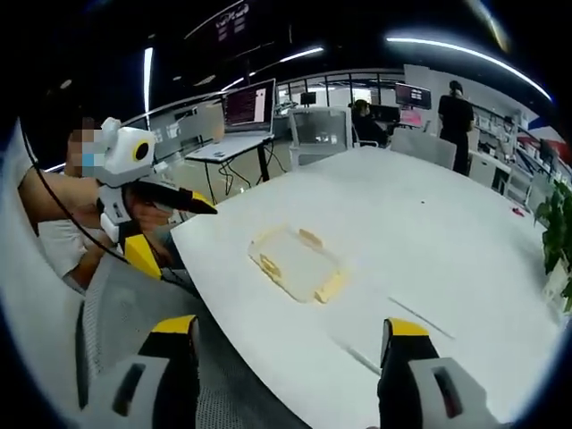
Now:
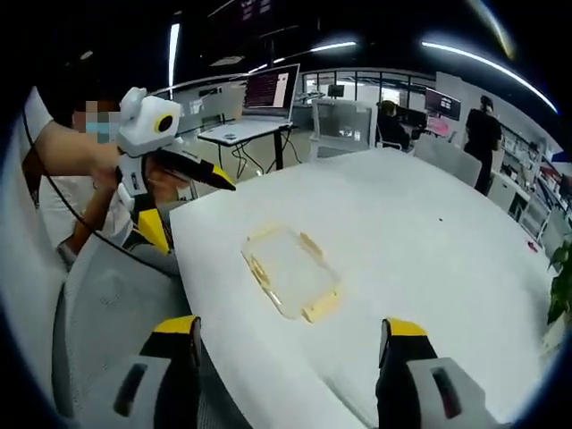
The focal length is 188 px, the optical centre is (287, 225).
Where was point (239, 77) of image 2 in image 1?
[213, 96]
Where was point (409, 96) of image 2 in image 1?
[380, 93]
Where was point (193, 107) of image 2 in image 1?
[170, 131]
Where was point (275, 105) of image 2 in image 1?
[256, 119]
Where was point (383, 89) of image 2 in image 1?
[354, 90]
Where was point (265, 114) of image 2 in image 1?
[248, 130]
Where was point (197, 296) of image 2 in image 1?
[214, 298]
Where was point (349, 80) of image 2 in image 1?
[319, 86]
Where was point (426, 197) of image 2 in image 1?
[407, 185]
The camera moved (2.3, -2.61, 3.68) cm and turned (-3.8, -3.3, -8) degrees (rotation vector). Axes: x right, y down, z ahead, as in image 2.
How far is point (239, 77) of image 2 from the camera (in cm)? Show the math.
Match in image 1: (213, 96)
Lens distortion: too large to triangulate
Estimated depth ≈ 393.0 cm
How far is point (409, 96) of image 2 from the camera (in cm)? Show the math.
Match in image 1: (380, 93)
Lens distortion: too large to triangulate
Estimated depth ≈ 275.5 cm
